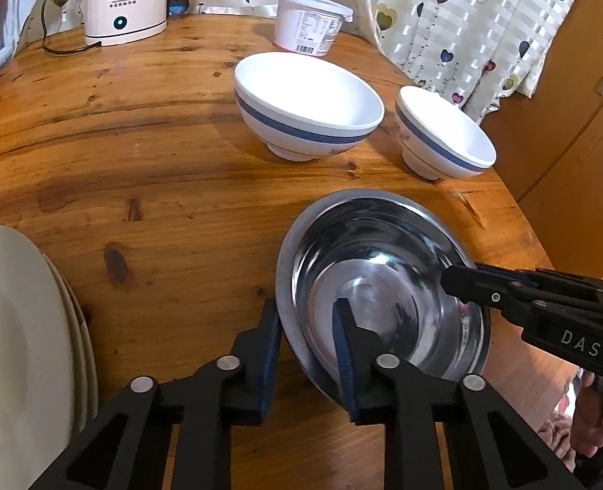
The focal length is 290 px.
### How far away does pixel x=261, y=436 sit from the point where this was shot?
11.6 centimetres

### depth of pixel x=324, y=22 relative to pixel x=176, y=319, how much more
16.9 centimetres

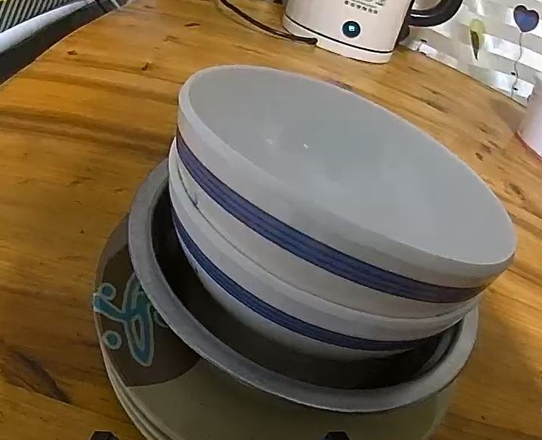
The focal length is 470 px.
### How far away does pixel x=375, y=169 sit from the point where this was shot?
16.9 centimetres

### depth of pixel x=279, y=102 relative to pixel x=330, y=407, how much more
5.4 centimetres

